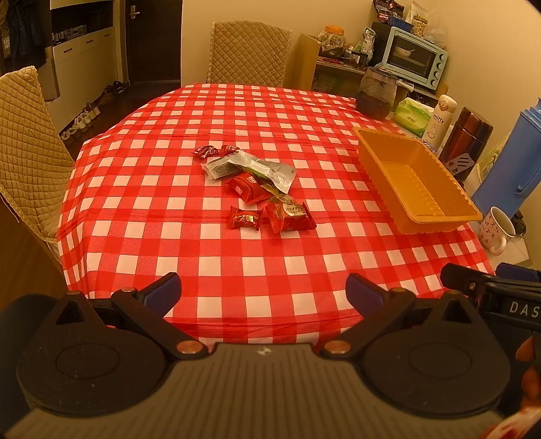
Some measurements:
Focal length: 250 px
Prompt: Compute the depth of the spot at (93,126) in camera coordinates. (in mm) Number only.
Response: 1929

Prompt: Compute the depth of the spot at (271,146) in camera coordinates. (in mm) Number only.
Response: 514

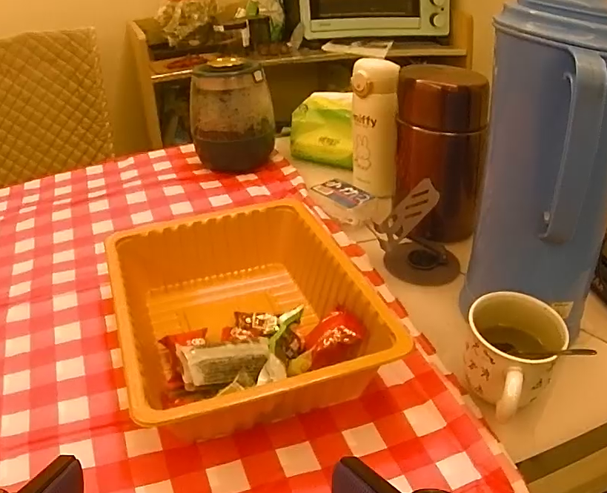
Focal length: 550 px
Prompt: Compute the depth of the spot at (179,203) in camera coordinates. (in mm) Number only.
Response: 760

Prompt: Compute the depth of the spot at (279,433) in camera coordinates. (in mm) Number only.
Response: 420

